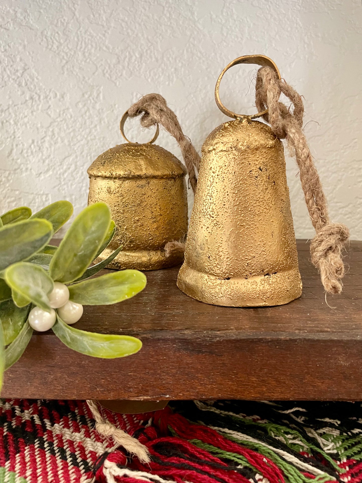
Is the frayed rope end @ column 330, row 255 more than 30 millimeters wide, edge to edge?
No.
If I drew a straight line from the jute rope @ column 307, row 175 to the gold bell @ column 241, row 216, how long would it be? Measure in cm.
5 centimeters.
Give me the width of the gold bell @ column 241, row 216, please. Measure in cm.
6 centimeters.
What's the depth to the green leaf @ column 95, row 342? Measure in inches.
9 inches.
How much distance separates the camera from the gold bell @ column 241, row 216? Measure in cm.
30 centimeters.
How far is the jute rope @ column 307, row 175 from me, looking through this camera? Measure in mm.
292 millimeters.
